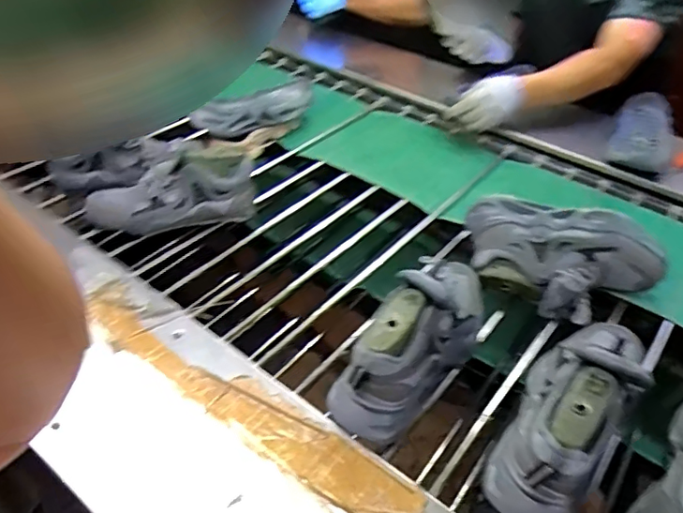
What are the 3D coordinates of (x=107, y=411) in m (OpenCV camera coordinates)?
(-0.280, 0.185, 0.634)

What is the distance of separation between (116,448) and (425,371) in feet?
1.229

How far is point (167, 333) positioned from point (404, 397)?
32.7 centimetres

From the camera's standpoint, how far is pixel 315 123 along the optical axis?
3.940ft

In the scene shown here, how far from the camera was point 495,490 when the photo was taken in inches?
22.93

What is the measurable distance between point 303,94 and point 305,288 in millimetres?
457

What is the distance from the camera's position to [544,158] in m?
1.155

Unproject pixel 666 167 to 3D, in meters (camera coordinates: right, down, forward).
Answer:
(0.676, -0.185, 1.101)

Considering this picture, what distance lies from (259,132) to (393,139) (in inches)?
12.53

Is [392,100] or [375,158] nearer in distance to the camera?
[375,158]

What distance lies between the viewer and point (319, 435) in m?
0.619

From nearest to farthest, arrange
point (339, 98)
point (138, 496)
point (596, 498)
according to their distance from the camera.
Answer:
point (138, 496) → point (596, 498) → point (339, 98)

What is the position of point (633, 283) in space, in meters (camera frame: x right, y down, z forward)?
(0.460, 0.043, 0.833)

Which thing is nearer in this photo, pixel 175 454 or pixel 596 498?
pixel 175 454

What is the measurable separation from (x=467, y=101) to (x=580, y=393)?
728mm

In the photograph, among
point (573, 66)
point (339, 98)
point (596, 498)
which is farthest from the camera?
point (339, 98)

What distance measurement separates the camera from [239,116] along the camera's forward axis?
104.8cm

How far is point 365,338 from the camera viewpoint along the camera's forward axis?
61.9 cm

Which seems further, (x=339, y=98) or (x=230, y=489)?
(x=339, y=98)

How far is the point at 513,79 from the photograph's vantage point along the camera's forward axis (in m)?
1.150

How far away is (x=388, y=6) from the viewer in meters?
1.476

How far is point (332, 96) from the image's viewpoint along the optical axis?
4.146 ft

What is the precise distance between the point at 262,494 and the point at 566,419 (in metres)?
0.329
